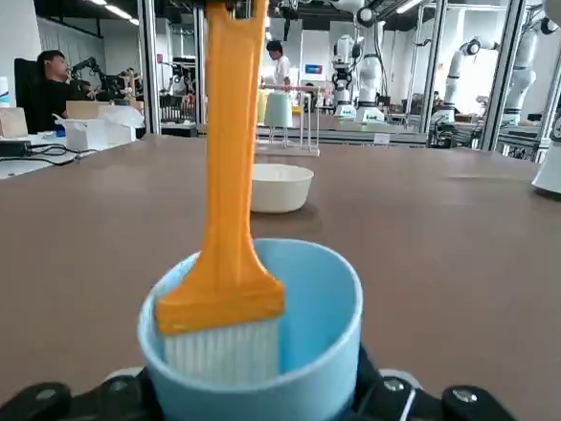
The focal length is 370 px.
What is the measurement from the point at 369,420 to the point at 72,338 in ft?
0.68

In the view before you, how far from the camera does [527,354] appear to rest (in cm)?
22.2

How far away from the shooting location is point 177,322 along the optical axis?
102 millimetres

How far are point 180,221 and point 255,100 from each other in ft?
1.19

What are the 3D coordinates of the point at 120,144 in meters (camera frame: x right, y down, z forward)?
(-0.462, -0.189, 1.085)

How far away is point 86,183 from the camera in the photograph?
613mm

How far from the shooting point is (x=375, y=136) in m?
1.88

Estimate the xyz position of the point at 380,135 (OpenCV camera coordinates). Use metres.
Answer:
(0.511, -0.383, 1.893)

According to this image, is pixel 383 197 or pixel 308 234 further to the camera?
pixel 383 197

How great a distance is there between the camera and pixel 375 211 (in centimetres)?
51.4

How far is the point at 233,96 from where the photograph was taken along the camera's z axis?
0.10m

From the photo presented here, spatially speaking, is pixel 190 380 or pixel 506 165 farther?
pixel 506 165

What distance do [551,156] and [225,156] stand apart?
74.0 cm

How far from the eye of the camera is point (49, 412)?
9.2cm

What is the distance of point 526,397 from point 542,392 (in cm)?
1.2

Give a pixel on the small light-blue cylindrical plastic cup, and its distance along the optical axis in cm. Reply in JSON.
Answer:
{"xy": [269, 409], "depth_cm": 8.3}

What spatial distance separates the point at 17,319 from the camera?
243 mm

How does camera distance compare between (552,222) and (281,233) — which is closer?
(281,233)

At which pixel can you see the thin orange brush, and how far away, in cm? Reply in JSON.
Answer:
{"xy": [229, 170], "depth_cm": 10.0}
